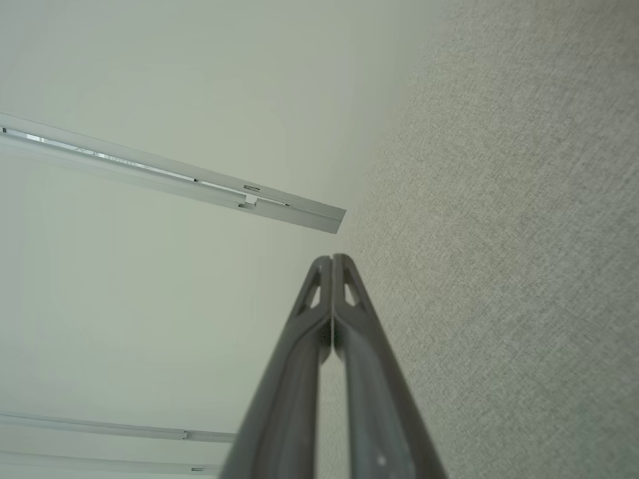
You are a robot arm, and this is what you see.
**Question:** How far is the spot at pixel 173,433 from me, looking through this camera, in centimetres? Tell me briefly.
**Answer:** The spot at pixel 173,433 has a depth from the camera of 124 cm.

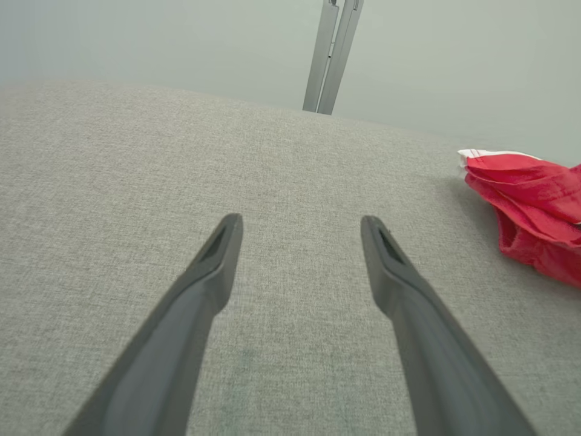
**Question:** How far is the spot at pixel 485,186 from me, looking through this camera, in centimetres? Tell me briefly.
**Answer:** The spot at pixel 485,186 has a depth from the camera of 24 cm.

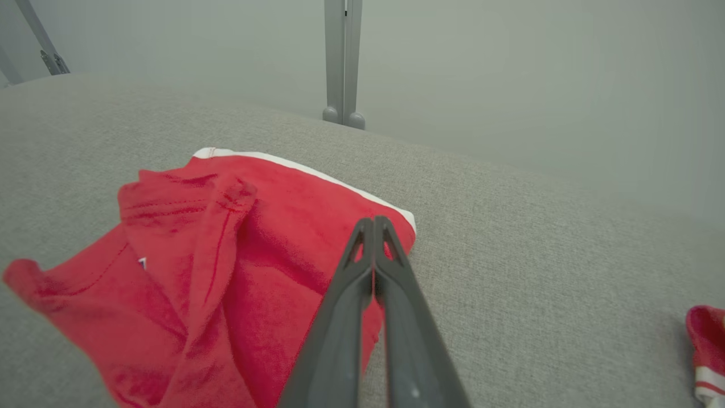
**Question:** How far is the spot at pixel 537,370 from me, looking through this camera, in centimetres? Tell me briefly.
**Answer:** The spot at pixel 537,370 has a depth from the camera of 16 cm.

